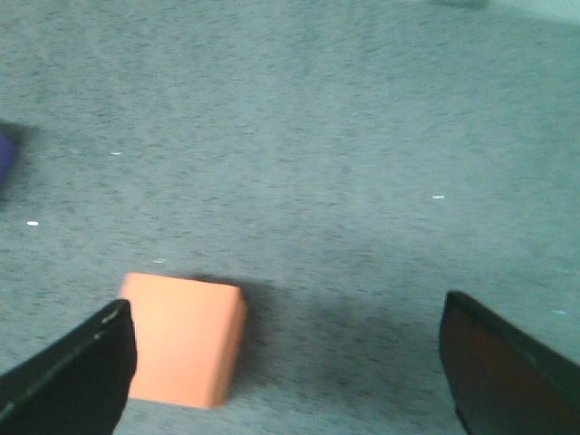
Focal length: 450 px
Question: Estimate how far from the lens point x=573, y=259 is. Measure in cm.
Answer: 31.4 cm.

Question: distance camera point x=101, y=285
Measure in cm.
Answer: 30.0 cm.

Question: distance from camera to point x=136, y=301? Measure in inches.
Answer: 9.4 in.

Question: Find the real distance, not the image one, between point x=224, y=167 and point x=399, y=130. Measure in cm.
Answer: 14.1 cm.

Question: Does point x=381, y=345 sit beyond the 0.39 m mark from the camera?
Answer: No.

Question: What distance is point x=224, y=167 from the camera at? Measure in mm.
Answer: 338 mm.

